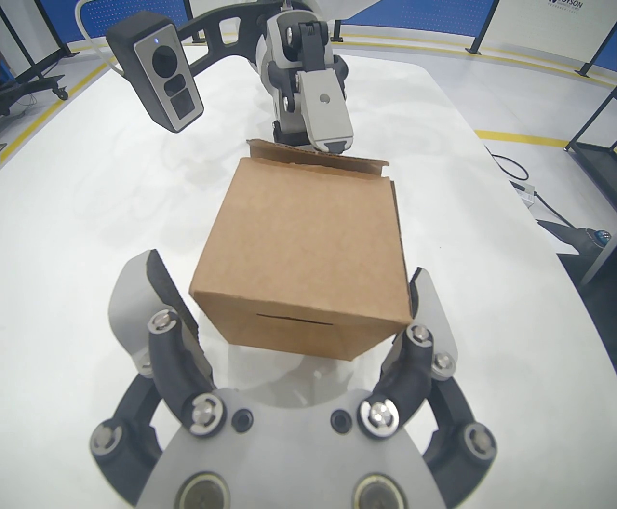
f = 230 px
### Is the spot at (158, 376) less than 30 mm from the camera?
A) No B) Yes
A)

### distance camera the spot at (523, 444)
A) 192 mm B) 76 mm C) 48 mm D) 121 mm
D)

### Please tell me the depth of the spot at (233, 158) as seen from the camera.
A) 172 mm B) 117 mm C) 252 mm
C)

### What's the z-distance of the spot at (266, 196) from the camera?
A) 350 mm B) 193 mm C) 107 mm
C)

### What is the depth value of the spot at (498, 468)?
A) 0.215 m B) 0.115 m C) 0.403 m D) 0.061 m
B)

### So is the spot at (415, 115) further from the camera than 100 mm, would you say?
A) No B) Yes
B)

